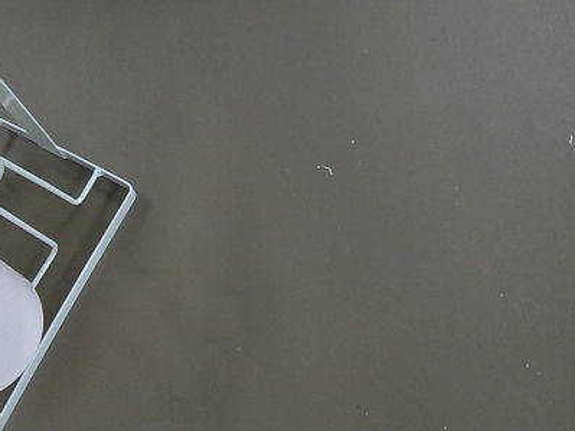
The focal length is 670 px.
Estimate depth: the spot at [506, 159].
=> Looks like 18.0 in.
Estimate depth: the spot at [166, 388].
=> Looks like 16.0 in.
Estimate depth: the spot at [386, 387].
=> Looks like 16.3 in.
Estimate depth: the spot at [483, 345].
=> Looks like 16.7 in.
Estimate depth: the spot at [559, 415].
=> Looks like 16.3 in.
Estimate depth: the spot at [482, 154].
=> Looks like 18.0 in.
